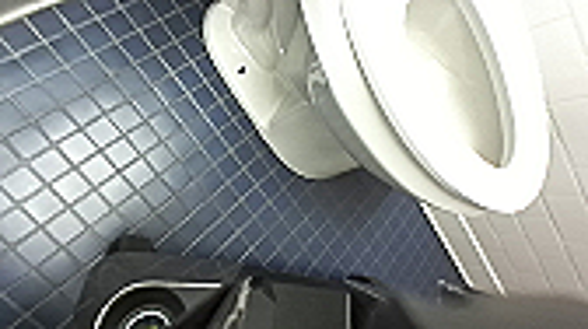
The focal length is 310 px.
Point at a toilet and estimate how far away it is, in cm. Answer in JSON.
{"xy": [383, 85], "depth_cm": 36.6}
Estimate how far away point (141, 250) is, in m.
0.562
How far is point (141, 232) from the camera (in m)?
0.623
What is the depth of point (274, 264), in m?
0.758
